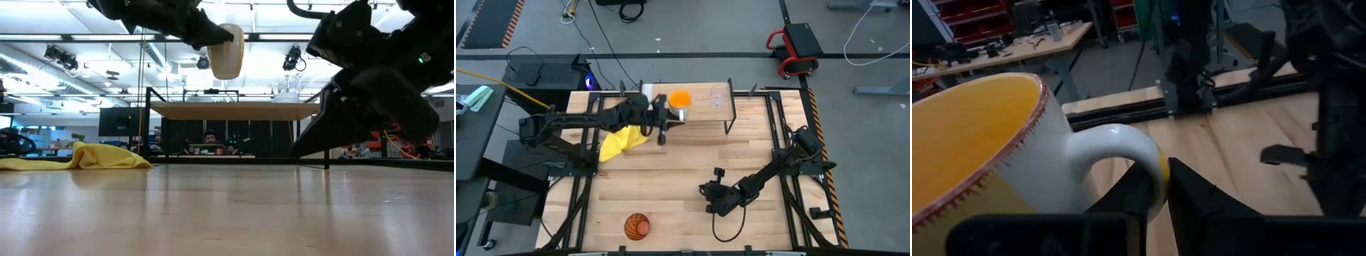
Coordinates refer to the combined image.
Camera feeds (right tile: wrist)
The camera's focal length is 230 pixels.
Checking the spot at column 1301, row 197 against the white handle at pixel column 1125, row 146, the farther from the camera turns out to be the spot at column 1301, row 197.
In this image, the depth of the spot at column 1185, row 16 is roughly 44.0 cm.
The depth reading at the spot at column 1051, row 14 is 224.4 cm.
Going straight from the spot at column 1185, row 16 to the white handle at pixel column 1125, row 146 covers 42.5 cm.
